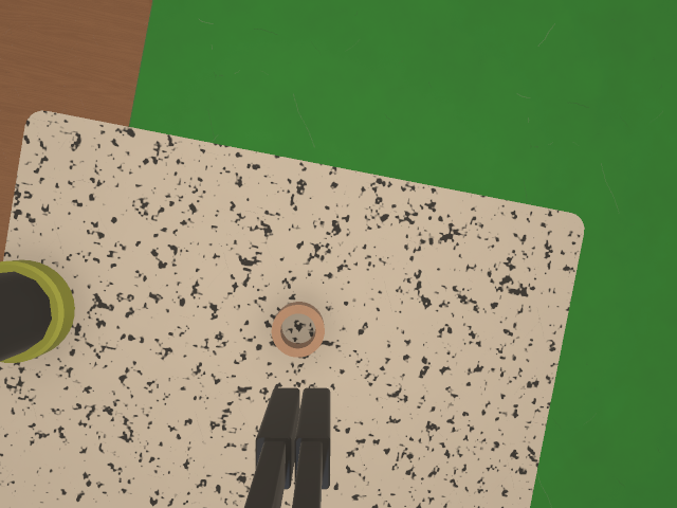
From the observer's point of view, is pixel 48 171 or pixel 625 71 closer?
pixel 48 171

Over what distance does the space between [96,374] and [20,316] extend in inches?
3.60

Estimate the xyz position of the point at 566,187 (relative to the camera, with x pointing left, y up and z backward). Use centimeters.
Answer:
(-22.4, 6.5, -41.4)

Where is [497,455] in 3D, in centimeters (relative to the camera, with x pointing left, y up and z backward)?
(-15.8, -20.0, -41.9)

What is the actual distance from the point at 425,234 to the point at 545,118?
0.163 metres

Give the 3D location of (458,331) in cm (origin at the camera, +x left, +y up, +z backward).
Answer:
(-11.7, -7.6, -41.2)

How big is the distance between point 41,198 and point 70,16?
3.397 ft

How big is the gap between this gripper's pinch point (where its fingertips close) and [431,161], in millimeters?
304

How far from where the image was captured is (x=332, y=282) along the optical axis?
0.402m

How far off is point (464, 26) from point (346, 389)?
1.198 feet

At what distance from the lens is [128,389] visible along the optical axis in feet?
1.294

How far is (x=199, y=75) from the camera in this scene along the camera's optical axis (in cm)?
38.9

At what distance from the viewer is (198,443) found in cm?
40.0

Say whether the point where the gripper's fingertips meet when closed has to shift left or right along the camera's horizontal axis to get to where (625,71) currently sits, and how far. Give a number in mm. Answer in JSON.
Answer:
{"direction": "right", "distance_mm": 295}

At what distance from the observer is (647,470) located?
0.430 metres

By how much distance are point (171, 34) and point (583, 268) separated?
451mm

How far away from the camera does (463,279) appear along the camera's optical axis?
1.345ft

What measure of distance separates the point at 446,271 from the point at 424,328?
59 mm

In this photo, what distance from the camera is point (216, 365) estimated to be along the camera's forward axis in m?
0.399

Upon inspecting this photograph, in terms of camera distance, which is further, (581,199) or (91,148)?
(581,199)

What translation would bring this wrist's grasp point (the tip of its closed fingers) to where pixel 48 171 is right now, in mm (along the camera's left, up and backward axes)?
(250, 133, -223)

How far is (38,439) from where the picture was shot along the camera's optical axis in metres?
0.391

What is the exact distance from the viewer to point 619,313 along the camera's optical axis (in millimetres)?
422

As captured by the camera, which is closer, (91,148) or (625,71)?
(91,148)
